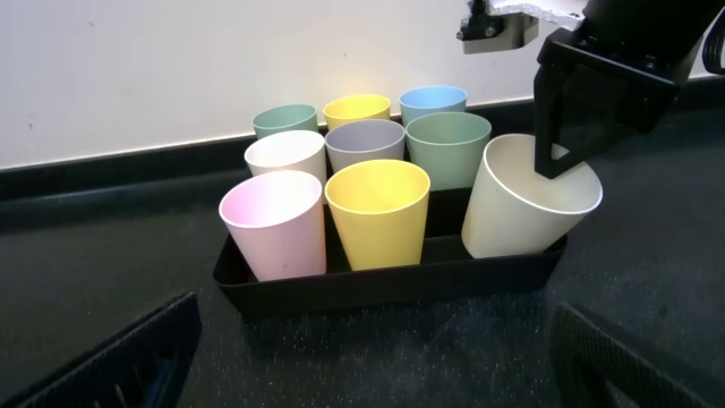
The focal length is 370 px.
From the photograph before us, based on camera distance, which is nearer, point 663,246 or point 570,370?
point 570,370

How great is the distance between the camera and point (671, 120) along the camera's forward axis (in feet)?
1.55

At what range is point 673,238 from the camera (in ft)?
0.99

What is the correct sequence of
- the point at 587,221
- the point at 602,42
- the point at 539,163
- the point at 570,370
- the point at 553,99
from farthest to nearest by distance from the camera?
the point at 587,221 → the point at 539,163 → the point at 553,99 → the point at 602,42 → the point at 570,370

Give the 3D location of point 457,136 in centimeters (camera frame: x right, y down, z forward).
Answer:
(9.9, -6.6, 35.5)

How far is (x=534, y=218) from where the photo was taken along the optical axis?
8.90 inches

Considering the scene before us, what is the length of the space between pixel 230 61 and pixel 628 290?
1.477ft

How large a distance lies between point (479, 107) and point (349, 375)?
36.8 cm

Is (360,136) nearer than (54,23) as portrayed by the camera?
Yes

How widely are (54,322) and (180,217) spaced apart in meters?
0.15

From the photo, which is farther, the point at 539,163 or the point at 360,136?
the point at 360,136

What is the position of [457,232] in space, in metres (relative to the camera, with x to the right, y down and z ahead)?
(0.093, 0.025, 0.332)

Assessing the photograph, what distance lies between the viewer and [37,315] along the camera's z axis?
1.059 feet

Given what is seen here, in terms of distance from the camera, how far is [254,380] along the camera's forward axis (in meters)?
0.24

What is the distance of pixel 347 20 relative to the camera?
0.42 m

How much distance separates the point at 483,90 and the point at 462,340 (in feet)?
1.09

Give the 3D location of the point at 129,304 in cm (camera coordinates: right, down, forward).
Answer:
(-19.7, 8.7, 31.9)

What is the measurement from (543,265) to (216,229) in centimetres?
31.3

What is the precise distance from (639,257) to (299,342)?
0.27 meters

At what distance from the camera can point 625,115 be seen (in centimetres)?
18.4

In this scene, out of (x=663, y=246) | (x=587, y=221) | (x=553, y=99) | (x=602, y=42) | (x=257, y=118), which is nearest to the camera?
(x=602, y=42)

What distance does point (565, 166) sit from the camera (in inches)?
9.66

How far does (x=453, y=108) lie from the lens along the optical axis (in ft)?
1.24
